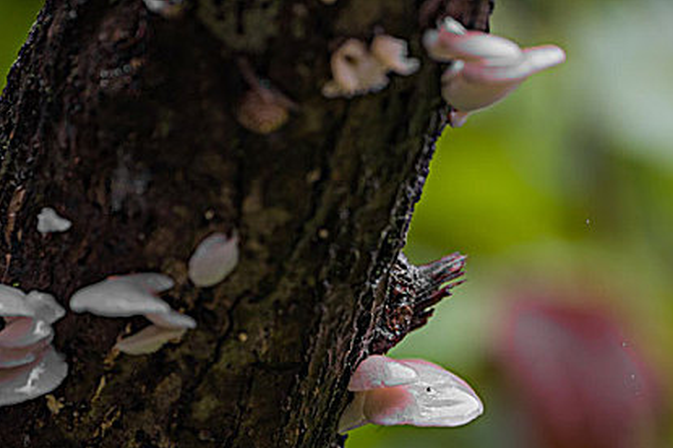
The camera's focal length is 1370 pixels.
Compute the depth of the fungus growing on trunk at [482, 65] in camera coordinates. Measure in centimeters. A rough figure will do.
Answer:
The fungus growing on trunk at [482, 65] sits about 24cm away.
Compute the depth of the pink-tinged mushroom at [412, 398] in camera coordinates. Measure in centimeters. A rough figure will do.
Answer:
The pink-tinged mushroom at [412, 398] sits about 30cm away.
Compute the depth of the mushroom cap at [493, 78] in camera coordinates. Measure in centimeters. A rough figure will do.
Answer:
The mushroom cap at [493, 78] sits about 24cm away.
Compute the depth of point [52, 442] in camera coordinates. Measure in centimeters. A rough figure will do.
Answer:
Point [52, 442] sits about 27cm away.
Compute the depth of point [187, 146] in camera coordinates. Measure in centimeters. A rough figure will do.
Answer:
Point [187, 146] sits about 24cm away.
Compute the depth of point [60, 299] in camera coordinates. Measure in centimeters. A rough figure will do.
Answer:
Point [60, 299] sits about 26cm away.
